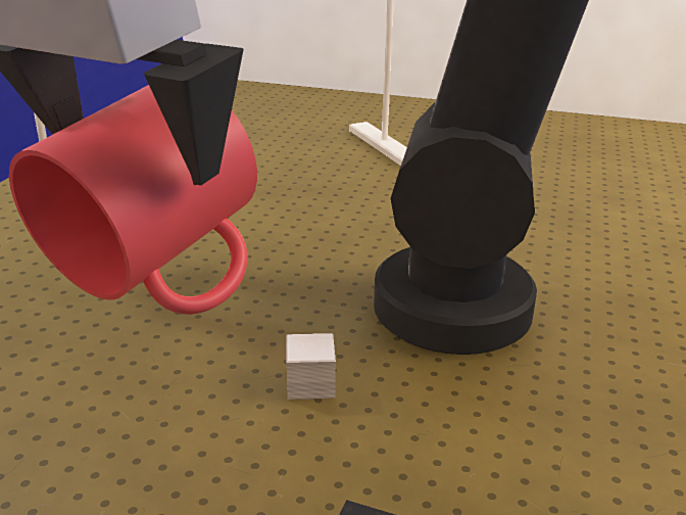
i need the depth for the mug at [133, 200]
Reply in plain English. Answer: The camera depth at the mug at [133, 200] is 14.7 inches.
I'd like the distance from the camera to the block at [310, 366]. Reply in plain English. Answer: The camera sees the block at [310, 366] at a depth of 21.9 inches.
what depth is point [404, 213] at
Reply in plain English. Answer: The estimated depth of point [404, 213] from the camera is 23.0 inches.
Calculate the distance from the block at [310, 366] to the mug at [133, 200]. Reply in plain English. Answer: The distance separating the block at [310, 366] and the mug at [133, 200] is roughly 8.9 inches.
